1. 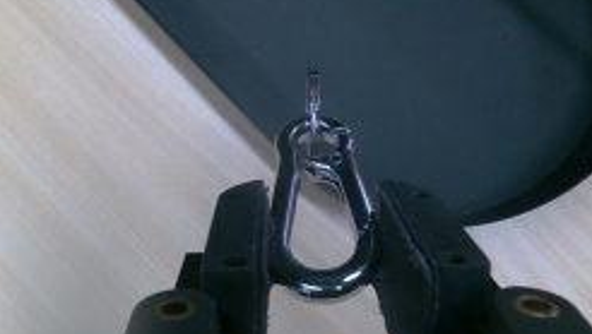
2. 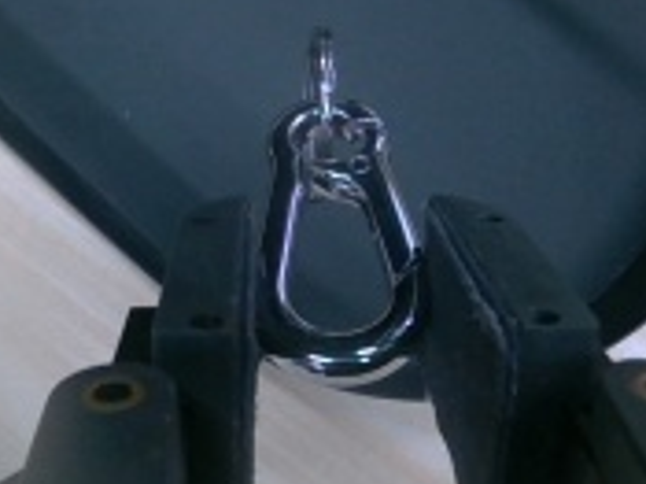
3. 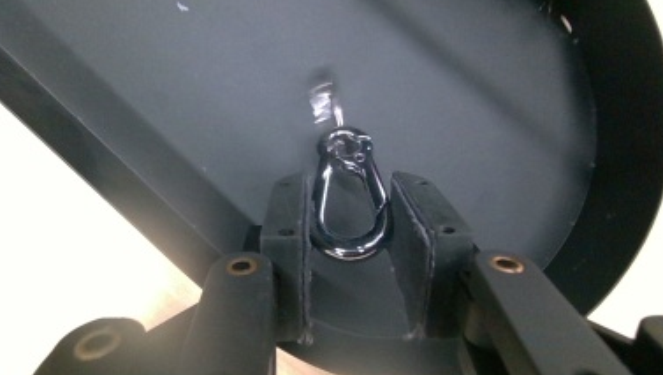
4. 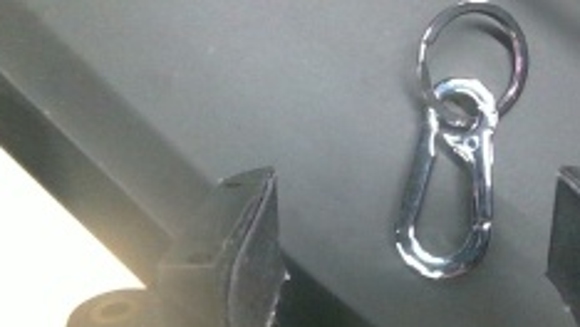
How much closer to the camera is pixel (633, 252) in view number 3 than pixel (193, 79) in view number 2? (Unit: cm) 8.1 cm.
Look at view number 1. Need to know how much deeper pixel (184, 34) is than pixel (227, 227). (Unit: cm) 13.3 cm.
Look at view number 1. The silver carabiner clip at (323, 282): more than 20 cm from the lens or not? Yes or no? No.
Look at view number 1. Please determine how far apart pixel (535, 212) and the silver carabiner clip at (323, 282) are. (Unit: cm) 14.9 cm.
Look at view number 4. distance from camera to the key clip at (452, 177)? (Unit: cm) 13.4 cm.
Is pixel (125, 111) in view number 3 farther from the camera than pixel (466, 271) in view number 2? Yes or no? Yes.
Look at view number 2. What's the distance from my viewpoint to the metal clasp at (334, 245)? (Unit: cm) 20.3 cm.
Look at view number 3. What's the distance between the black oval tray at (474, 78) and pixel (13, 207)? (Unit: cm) 17.7 cm.
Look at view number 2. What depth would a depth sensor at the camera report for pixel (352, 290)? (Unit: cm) 20.4 cm.
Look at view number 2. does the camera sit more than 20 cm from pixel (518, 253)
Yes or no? No.
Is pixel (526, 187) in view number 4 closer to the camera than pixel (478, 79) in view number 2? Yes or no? Yes.
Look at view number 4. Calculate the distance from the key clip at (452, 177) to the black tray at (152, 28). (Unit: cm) 8.7 cm.
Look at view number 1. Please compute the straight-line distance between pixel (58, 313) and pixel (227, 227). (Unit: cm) 16.3 cm.
